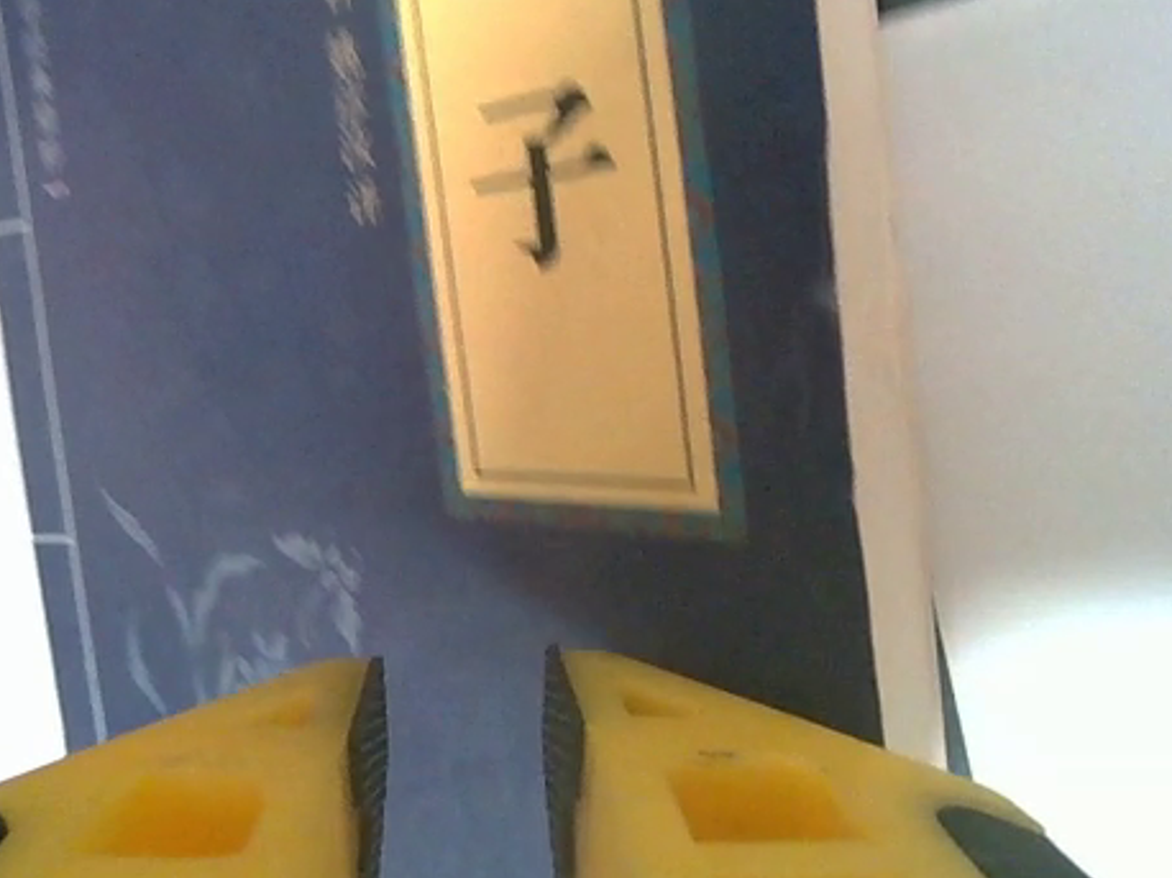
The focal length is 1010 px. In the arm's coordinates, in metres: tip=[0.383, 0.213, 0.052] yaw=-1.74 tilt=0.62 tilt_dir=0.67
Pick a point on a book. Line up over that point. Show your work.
Book: at (239, 223)
Going straight down, the gripper lands at: (592, 599)
Gap right in the picture: about -0.050 m
Gap up in the picture: about 0.048 m
Picture right, in the arm's axes = (cos(yaw), sin(yaw)) = (cos(-1.74), sin(-1.74)) = (-0.168, -0.986)
Picture up, in the arm's axes = (-sin(yaw), cos(yaw)) = (0.986, -0.168)
Move = gap right * picture right + gap up * picture up = -0.050 * (-0.168, -0.986) + 0.048 * (0.986, -0.168) = (0.056, 0.041) m
Goal = tip + move = (0.383, 0.213) + (0.056, 0.041) = (0.439, 0.254) m
Length of the move = sqrt(0.056^2 + 0.041^2) = 0.069 m
Lined up before the move (within 0.02 m)? 0.069 >= 0.02, so no
